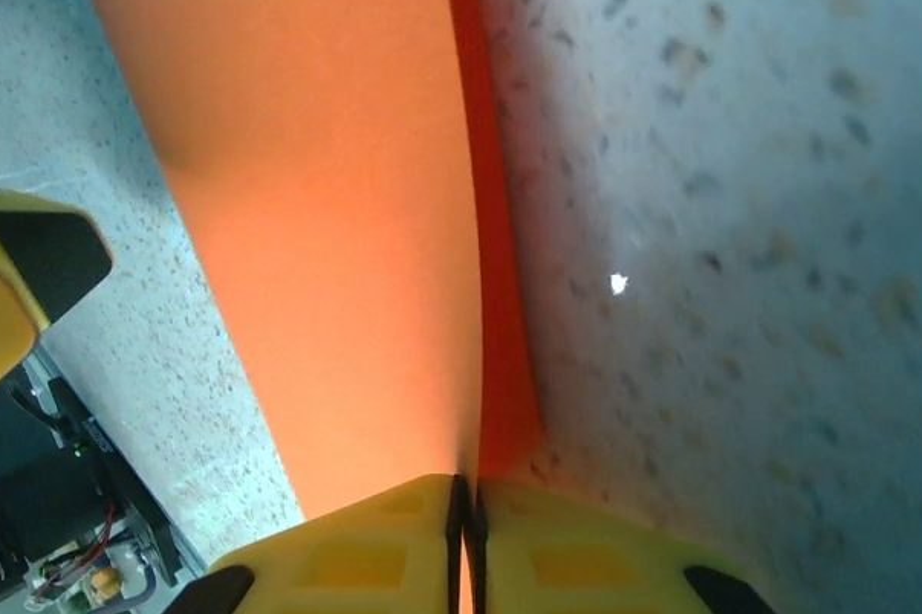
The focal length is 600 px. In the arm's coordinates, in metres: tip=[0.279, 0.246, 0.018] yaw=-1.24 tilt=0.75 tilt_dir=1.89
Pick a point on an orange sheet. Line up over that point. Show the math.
Orange sheet: pixel (282, 38)
Where the gripper would land: (510, 465)
Offset right in the image: about -0.043 m
Offset up in the image: about 0.066 m
Image right, in the arm's axes = (cos(yaw), sin(yaw)) = (cos(-1.24), sin(-1.24)) = (0.325, -0.946)
Image up, in the arm's axes = (-sin(yaw), cos(yaw)) = (0.946, 0.325)
Move = offset right * image right + offset up * image up = -0.043 * (0.325, -0.946) + 0.066 * (0.946, 0.325) = (0.048, 0.062) m
Target = tip + move = (0.279, 0.246) + (0.048, 0.062) = (0.327, 0.308) m
Distance to move = sqrt(0.048^2 + 0.062^2) = 0.078 m
Lined up to begin with (within 0.02 m)? 0.078 >= 0.02, so no
